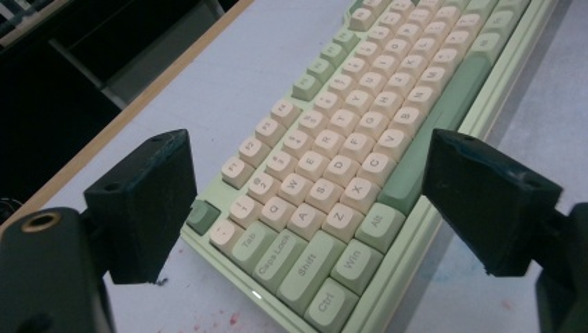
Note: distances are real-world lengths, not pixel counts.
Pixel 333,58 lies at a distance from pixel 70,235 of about 21.6 cm.
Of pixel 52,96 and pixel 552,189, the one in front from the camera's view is pixel 552,189.
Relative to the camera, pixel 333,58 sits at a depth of 23.7 cm.
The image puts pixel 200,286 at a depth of 20.5 cm.
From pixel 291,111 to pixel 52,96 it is 160.2 cm.
